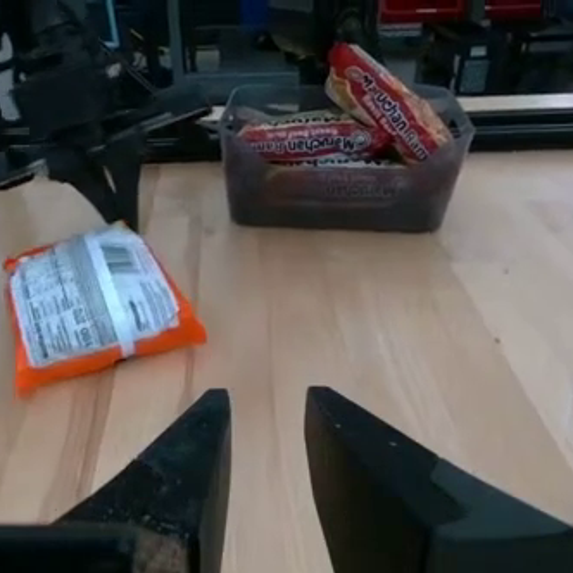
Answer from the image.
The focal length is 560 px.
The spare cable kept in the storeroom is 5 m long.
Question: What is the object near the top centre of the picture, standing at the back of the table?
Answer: It is a dark, see-through plastic bin.

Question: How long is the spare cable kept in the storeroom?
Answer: The spare cable is 5 m long.

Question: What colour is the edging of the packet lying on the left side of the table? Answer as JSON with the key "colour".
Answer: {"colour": "orange"}

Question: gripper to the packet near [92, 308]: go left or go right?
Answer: left

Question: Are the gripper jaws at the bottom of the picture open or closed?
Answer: The gripper jaws are open, with a gap between them.

